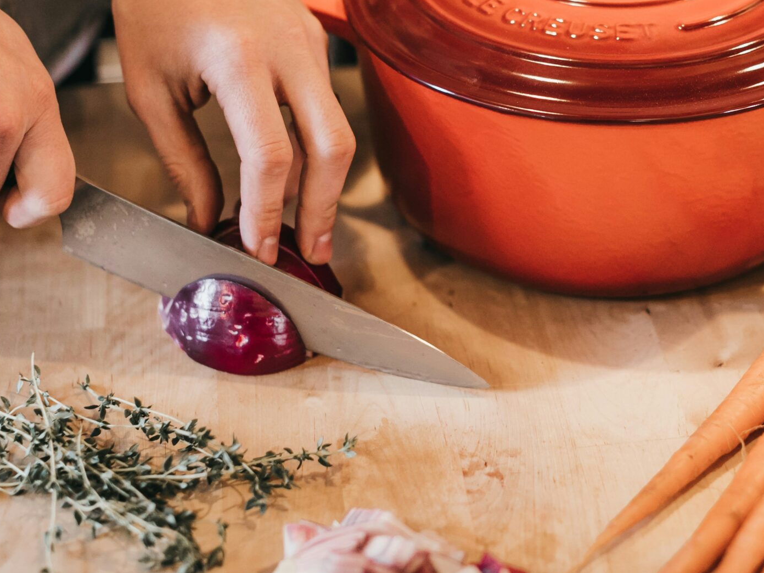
Question: How far from the camera would you say the red cast iron pot is in cm?
Answer: 56.3

Question: At what distance from the camera does the chef's knife appear in cm?
Answer: 58.7

Question: Depth estimate for the thyme sprig at (119, 472), please. Report lengths in cm.
Answer: 54.8

Question: the camera and the point at (282, 331) less than 30 centimeters apart?
Answer: No

Question: Tell me the distance from the viewpoint to the orange carrot at (753, 397). Report lengths in cm.
Answer: 58.5

Question: depth from camera for the point at (715, 439)
Report lengths in cm.
Answer: 56.9

Question: i need the depth for the point at (284, 383)
Report lengths in cm.
Answer: 60.6

Question: Looking at this photo, what's the depth of the point at (177, 299) in cm?
Answer: 59.8

